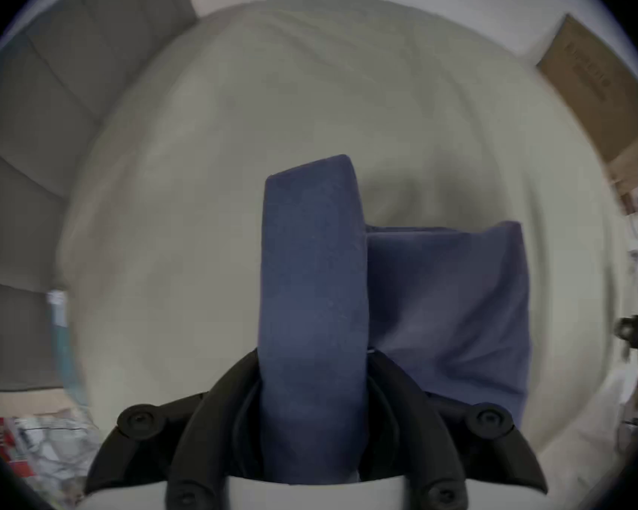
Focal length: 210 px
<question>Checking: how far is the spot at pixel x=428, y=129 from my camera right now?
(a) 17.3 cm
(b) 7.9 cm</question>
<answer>a</answer>
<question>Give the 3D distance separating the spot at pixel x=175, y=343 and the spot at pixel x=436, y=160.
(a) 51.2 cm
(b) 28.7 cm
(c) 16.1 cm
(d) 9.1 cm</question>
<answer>b</answer>
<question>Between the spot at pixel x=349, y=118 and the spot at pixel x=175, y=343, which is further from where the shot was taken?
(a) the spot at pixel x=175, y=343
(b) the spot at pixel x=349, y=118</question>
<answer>b</answer>
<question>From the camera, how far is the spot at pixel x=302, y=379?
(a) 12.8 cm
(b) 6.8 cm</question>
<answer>b</answer>
